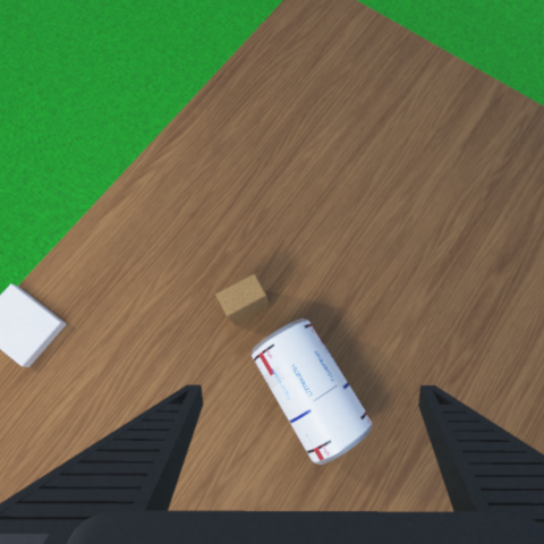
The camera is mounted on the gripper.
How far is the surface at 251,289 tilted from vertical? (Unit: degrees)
About 90 degrees.
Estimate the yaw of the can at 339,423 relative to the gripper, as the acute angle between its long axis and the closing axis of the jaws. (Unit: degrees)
About 58 degrees.
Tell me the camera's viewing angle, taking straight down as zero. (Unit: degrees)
About 16 degrees.
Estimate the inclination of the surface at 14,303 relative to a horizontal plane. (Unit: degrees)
About 0 degrees.
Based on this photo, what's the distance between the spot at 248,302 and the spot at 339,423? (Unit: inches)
About 5 in.
